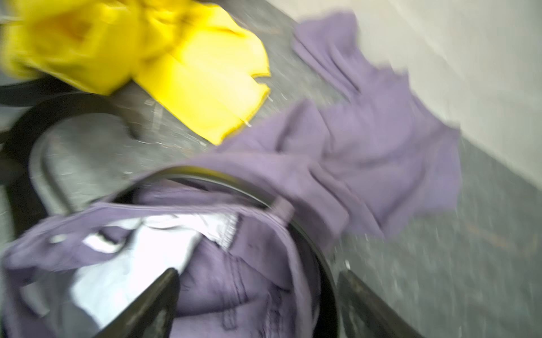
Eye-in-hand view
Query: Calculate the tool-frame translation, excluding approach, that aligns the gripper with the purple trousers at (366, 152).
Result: 16.6 centimeters right, 2.5 centimeters down
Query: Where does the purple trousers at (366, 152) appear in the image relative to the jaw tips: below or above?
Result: Above
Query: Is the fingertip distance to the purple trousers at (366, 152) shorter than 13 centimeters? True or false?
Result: False
